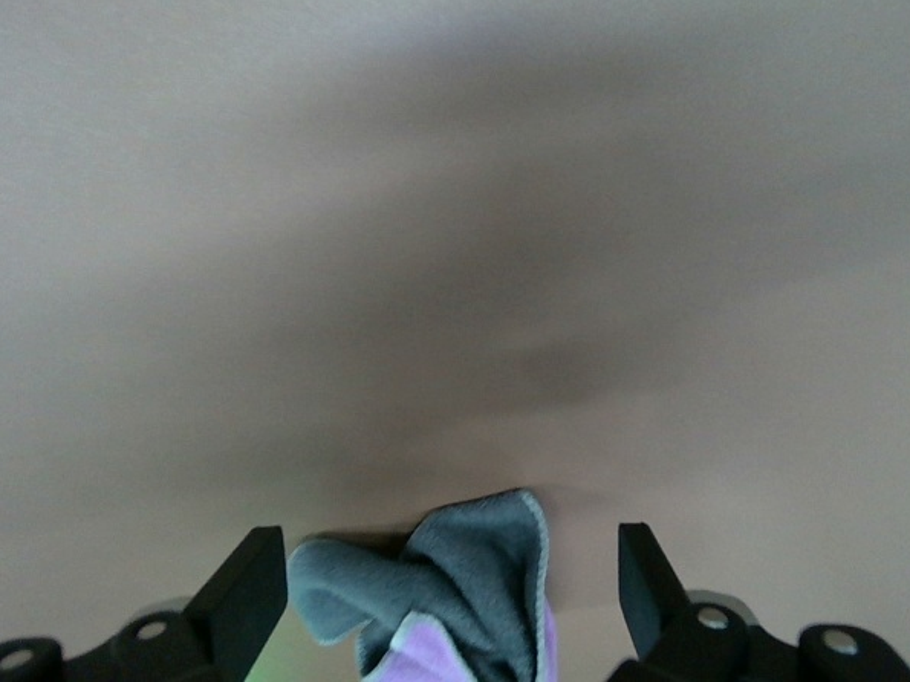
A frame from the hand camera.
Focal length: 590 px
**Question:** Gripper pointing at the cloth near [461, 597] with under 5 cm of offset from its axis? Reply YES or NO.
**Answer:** NO

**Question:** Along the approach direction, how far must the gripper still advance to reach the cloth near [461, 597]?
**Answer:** Roughly 4.5 in ahead of the tips.

